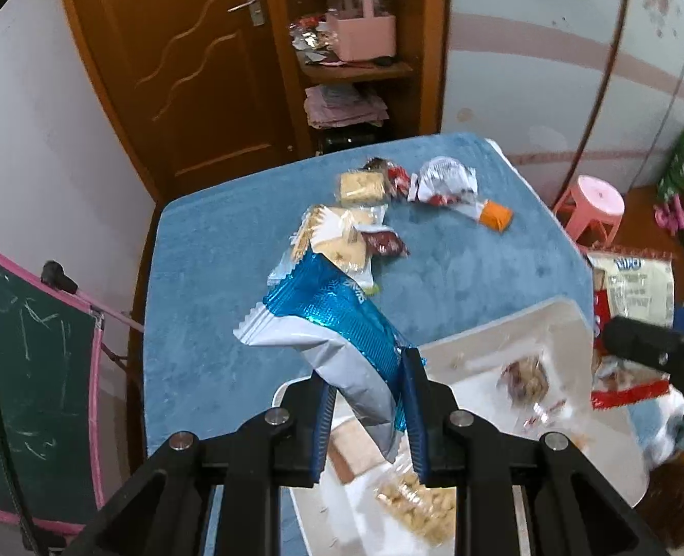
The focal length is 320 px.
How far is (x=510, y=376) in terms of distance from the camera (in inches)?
11.55

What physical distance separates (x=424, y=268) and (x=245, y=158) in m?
1.389

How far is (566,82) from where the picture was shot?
74.1cm

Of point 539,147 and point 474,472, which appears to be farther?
point 539,147

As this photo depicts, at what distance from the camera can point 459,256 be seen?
1.367 ft

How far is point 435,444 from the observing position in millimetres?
70

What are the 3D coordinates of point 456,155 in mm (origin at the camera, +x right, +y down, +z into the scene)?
(216, -235, 545)

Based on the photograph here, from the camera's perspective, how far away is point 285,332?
0.089 metres

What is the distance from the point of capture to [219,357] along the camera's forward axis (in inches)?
14.70

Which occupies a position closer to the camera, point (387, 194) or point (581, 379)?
point (581, 379)

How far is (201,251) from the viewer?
0.476m

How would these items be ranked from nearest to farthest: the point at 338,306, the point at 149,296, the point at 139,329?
the point at 338,306
the point at 149,296
the point at 139,329

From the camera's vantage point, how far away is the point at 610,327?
98 mm

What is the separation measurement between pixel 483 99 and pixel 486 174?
1.641 ft

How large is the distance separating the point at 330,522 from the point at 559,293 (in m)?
0.405

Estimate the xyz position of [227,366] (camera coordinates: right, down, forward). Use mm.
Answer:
(-144, 110, 365)

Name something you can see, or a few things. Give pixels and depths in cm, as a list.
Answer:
- white tray (561, 320): 28.4 cm

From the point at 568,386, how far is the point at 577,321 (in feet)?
0.281
